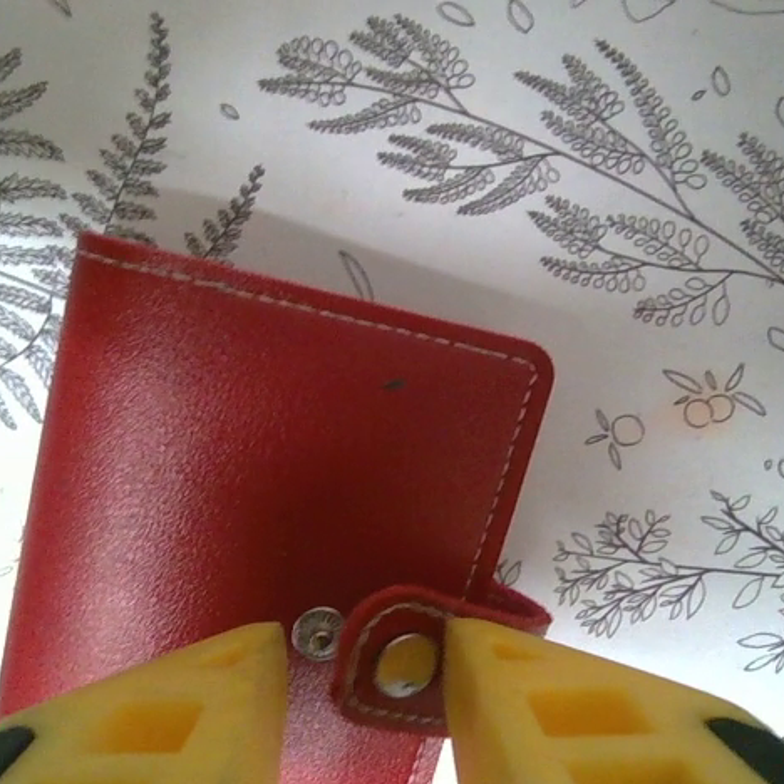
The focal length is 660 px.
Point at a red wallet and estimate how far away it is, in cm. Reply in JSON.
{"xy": [270, 448], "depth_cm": 9.7}
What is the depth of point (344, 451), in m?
0.097
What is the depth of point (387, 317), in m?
0.095
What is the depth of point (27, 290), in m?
0.110
